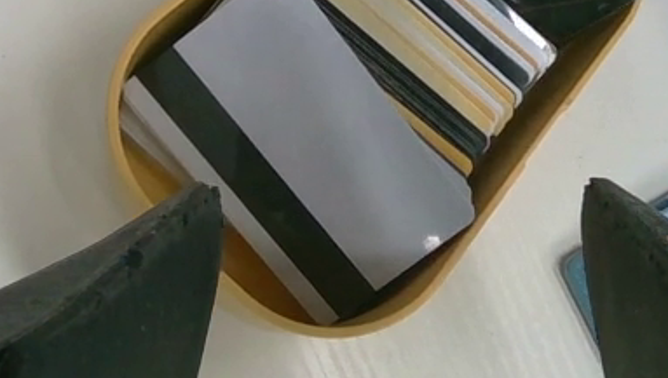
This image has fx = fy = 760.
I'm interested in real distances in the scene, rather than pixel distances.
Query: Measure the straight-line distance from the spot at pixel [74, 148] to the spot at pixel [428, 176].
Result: 10.0 centimeters
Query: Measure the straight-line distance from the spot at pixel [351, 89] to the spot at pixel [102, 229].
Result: 8.1 centimeters
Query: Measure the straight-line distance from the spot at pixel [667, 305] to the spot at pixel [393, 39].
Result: 13.8 centimeters
